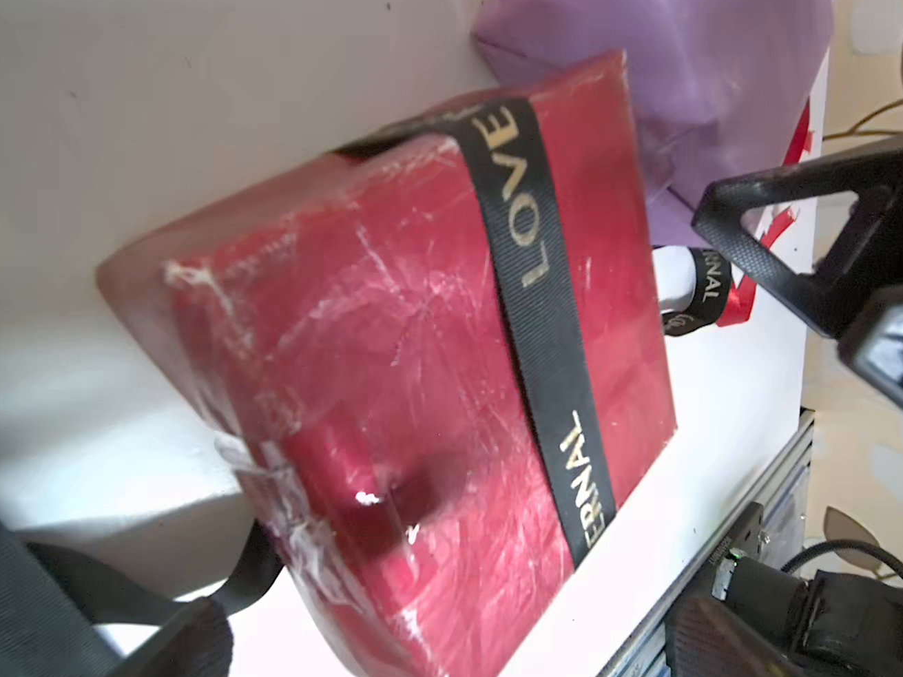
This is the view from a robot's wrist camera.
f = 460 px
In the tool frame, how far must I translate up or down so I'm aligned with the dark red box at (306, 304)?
up by 60mm
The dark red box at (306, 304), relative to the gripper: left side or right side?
left
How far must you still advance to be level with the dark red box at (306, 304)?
13mm
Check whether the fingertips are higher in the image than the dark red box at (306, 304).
no
